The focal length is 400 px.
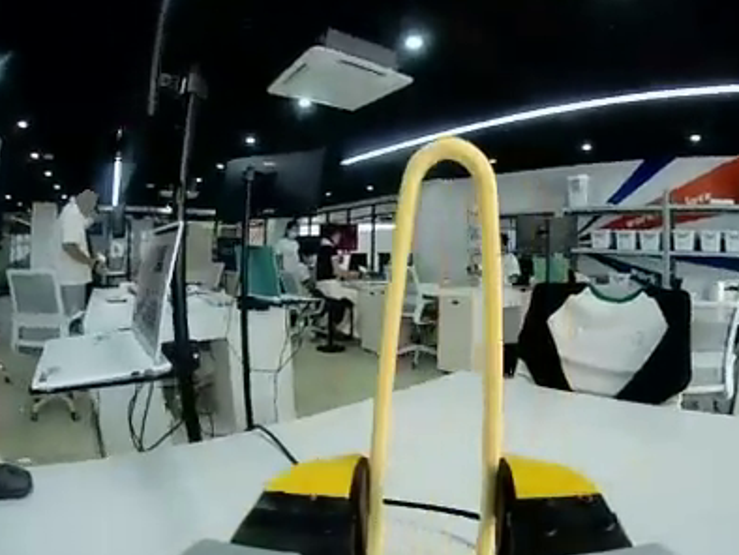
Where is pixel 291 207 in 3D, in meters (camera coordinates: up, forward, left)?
(0.335, 1.860, 0.379)

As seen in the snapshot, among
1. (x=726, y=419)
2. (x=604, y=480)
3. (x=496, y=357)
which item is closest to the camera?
(x=496, y=357)

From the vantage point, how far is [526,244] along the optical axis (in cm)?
357.2

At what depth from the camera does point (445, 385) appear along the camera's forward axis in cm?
92.4

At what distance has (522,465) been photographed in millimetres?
93

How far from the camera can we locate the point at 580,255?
177.22 inches

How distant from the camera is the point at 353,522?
72mm

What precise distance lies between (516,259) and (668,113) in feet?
8.544

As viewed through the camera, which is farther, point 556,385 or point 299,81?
point 299,81

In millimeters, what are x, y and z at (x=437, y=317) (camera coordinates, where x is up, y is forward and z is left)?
(-384, 3705, -646)

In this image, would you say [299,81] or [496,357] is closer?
[496,357]

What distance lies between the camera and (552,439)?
1.905 feet

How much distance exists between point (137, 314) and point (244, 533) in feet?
2.906

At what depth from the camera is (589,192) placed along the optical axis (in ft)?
15.018

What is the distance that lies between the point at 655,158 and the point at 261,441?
5219 millimetres

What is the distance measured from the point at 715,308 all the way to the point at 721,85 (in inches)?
76.46

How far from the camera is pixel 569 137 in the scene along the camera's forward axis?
4424 millimetres
